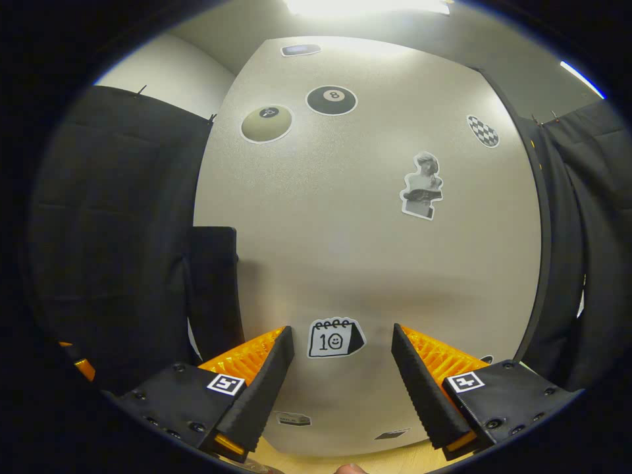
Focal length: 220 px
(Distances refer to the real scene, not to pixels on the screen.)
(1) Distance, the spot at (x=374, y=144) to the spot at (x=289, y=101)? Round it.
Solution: My estimate is 10 centimetres.
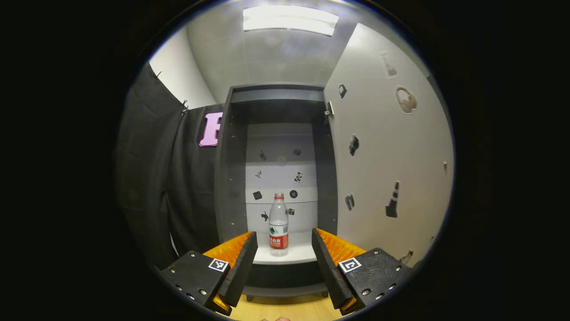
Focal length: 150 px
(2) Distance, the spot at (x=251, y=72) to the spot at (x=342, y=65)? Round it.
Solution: My estimate is 264 centimetres.
